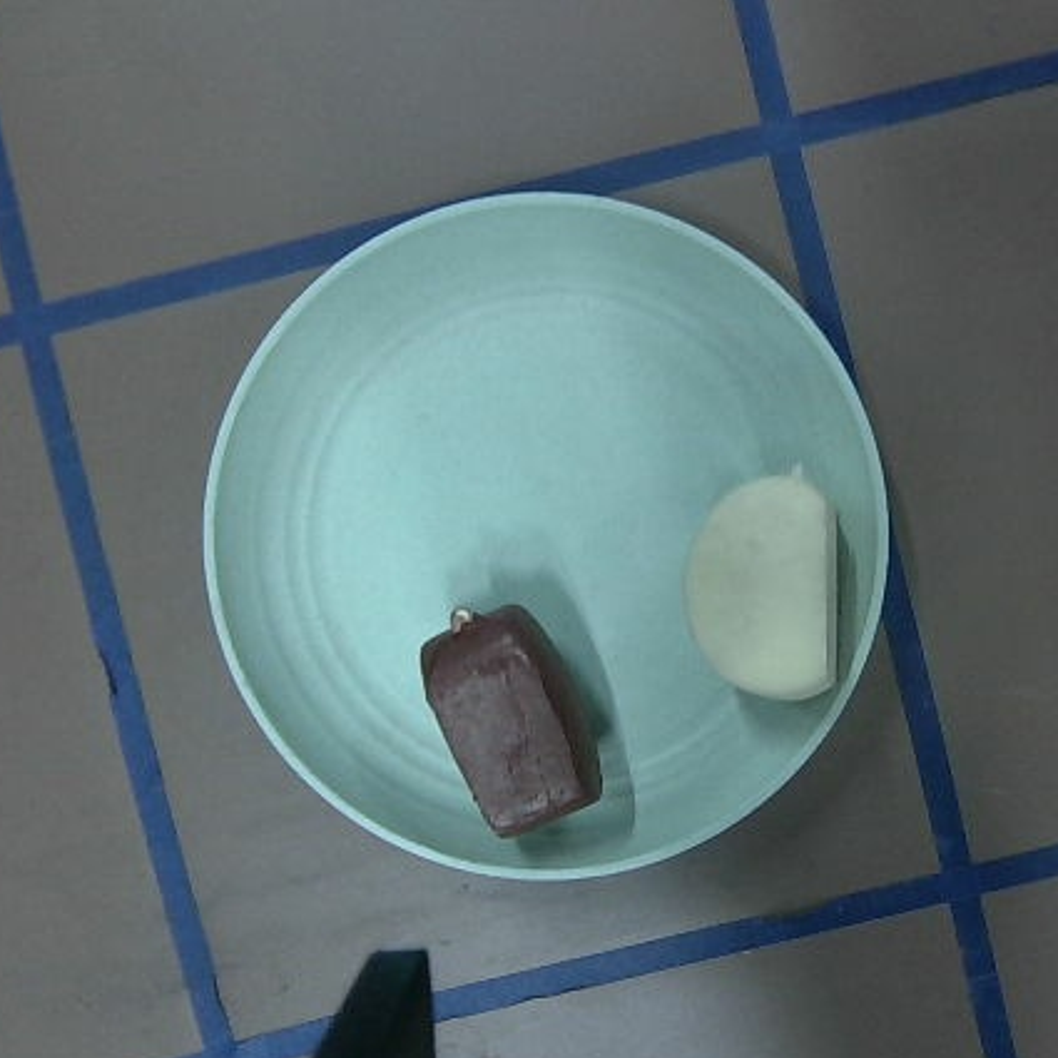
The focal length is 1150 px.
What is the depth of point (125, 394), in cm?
36.1
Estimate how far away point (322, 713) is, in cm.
35.1
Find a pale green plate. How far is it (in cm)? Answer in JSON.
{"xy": [511, 404], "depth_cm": 35.7}
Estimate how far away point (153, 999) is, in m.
0.368
